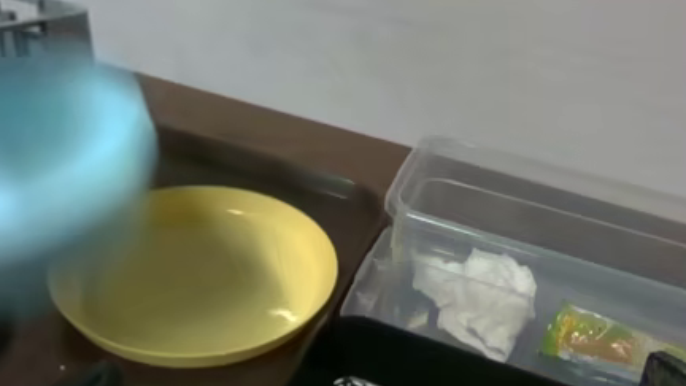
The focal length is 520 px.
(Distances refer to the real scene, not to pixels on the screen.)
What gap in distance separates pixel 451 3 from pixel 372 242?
11.49 inches

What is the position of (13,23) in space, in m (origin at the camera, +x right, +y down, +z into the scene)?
(-0.309, -0.160, 0.508)

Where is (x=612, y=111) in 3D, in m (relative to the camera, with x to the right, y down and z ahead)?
(0.288, -0.087, 0.536)

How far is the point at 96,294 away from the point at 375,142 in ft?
1.232

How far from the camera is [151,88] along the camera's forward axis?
0.686m

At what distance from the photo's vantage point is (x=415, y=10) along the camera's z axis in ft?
1.866

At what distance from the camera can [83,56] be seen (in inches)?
23.65

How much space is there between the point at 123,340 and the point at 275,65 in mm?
427

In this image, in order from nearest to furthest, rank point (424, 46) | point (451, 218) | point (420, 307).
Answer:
point (420, 307) < point (451, 218) < point (424, 46)

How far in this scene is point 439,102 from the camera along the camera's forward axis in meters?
0.599

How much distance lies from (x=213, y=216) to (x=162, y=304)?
10.3 cm

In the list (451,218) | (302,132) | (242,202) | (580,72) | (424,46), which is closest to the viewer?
(451,218)

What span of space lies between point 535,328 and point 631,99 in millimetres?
319

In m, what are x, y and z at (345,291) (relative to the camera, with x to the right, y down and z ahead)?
(0.002, 0.068, 0.354)

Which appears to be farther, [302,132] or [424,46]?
[302,132]

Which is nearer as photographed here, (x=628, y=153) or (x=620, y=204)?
(x=620, y=204)

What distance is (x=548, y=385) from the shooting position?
0.269m

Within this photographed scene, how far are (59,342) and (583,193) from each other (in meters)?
0.360

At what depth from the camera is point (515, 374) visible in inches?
10.78

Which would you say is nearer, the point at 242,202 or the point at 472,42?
the point at 242,202

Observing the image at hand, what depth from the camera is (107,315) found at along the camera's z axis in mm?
323

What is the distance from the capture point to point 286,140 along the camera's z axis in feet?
1.964

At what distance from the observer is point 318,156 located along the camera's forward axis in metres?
0.576
